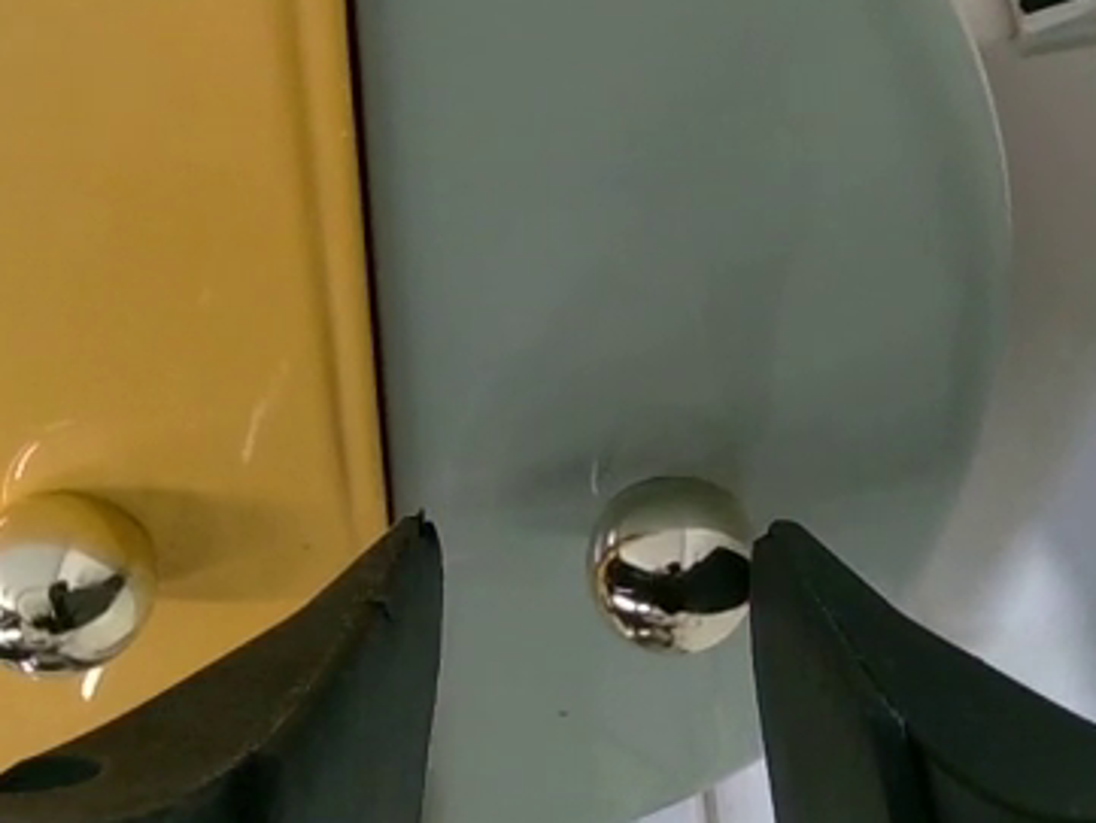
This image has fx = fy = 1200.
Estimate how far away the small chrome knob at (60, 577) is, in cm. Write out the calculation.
Physical size: about 2.2 cm
Opposite edges: (60, 493), (60, 672)
Size in the image = 672 - 493 = 179 px
Distance = focal length * physical size / size in the image = 1200 * 2.2 / 179 = 14.7 cm
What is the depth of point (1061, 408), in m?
0.178
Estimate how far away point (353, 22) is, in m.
0.117
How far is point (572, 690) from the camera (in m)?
0.181
